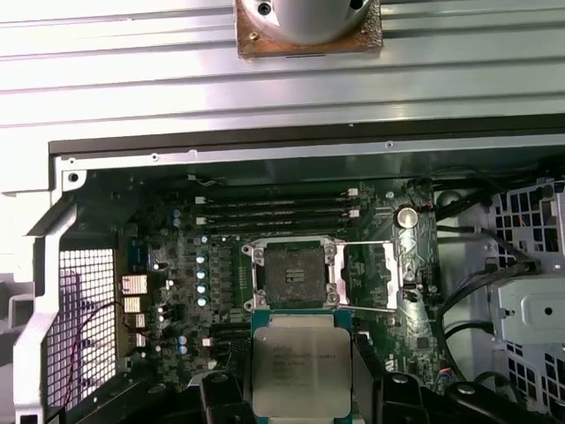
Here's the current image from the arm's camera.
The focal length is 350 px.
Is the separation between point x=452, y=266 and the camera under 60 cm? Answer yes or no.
Yes
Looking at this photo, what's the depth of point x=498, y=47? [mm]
About 380 mm
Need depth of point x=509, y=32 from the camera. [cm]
About 38.1 cm
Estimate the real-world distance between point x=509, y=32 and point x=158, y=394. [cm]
About 47.5 cm
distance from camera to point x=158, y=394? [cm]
About 9.8 cm
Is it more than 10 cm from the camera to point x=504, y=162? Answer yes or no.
Yes
